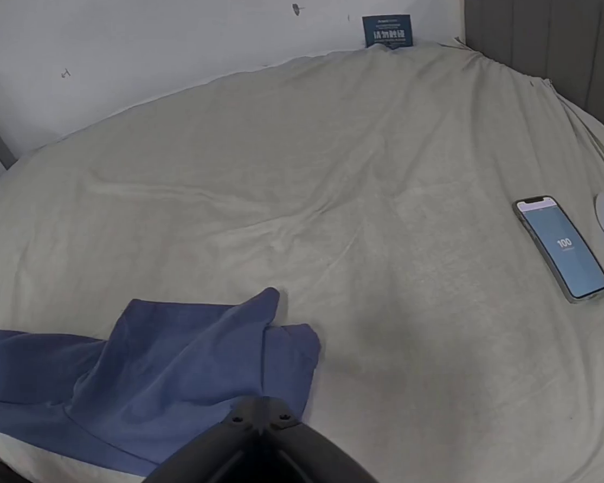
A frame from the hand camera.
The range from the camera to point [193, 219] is 399 millimetres.
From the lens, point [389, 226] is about 335 millimetres away.
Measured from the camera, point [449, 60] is 698 millimetres away.
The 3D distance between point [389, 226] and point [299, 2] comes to 977 millimetres.
